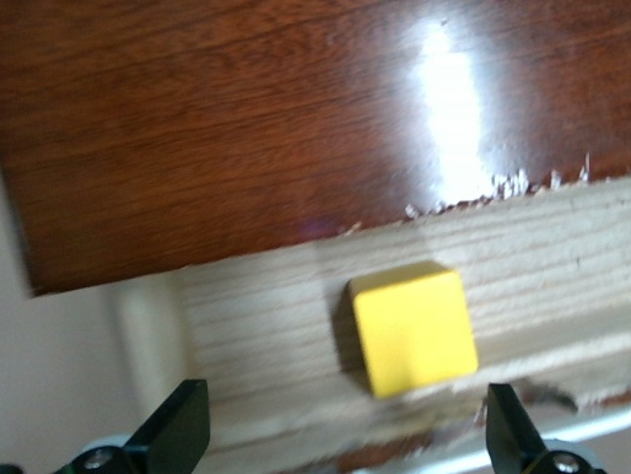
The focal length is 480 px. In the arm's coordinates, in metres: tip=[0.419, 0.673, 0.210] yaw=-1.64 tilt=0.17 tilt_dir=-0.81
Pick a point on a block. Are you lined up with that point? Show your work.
Block: at (410, 327)
Where the gripper would land: (342, 332)
Gap right in the image ≈ 0.029 m
Gap up in the image ≈ 0.012 m
Image right, in the arm's axes = (cos(yaw), sin(yaw)) = (cos(-1.64), sin(-1.64)) = (-0.069, -0.998)
Image up, in the arm's axes = (-sin(yaw), cos(yaw)) = (0.998, -0.069)
Move = gap right · image right + gap up · image up = 0.029 · (-0.069, -0.998) + 0.012 · (0.998, -0.069) = (0.010, -0.030) m
Goal = tip + move = (0.419, 0.673) + (0.010, -0.030) = (0.429, 0.643) m
Length of the move = √(0.010² + (-0.030)²) = 0.032 m
Lined up (within 0.02 m)? 0.032 ≥ 0.02, so no
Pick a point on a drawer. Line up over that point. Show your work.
Drawer: at (578, 256)
Where the gripper would land: (342, 332)
Gap right in the image ≈ 0.136 m
Gap up in the image ≈ 0.039 m
Image right, in the arm's axes = (cos(yaw), sin(yaw)) = (cos(-1.64), sin(-1.64)) = (-0.069, -0.998)
Image up, in the arm's axes = (-sin(yaw), cos(yaw)) = (0.998, -0.069)
Move = gap right · image right + gap up · image up = 0.136 · (-0.069, -0.998) + 0.039 · (0.998, -0.069) = (0.030, -0.138) m
Goal = tip + move = (0.419, 0.673) + (0.030, -0.138) = (0.449, 0.535) m
Length of the move = √(0.030² + (-0.138)²) = 0.141 m
Lined up already (within 0.02 m)? 0.141 ≥ 0.02, so no
